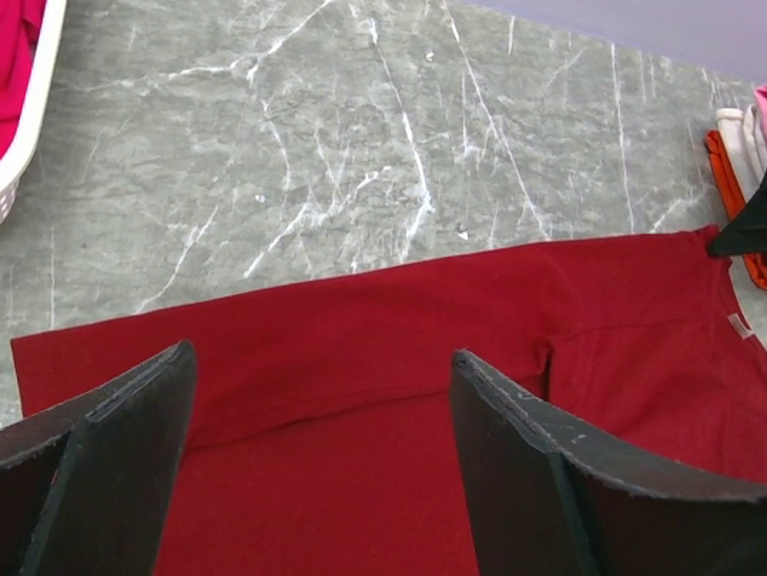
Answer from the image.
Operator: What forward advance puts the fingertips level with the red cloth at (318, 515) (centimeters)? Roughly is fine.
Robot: 3cm.
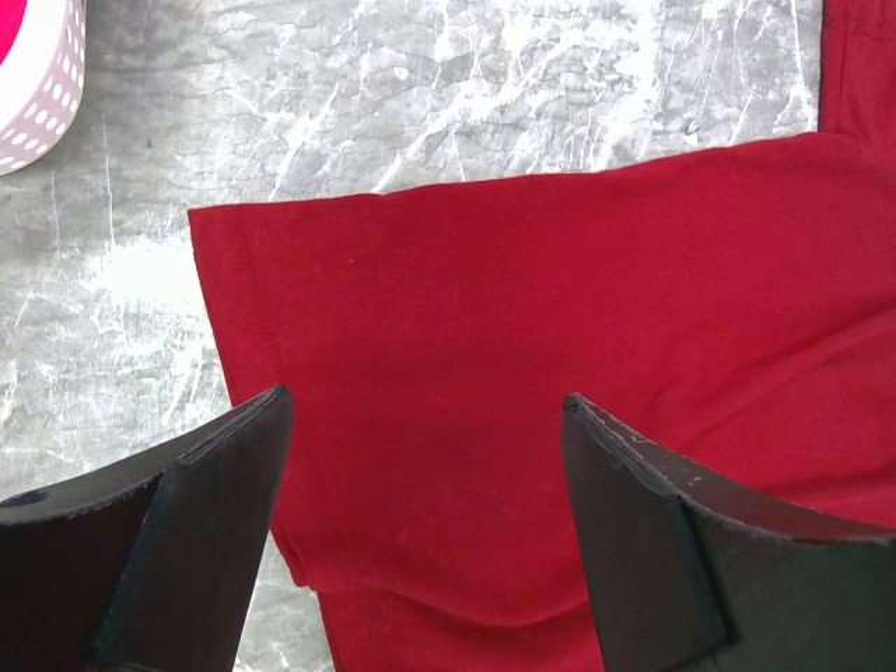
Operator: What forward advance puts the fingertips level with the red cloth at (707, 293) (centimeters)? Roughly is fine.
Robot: 15cm.
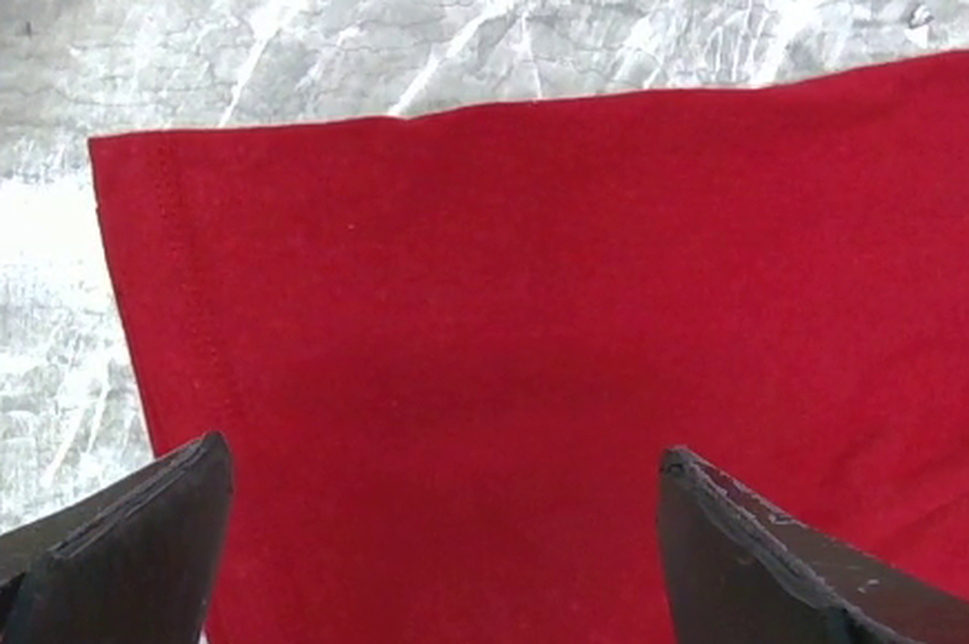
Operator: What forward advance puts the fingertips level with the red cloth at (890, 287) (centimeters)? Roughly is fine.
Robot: 14cm.
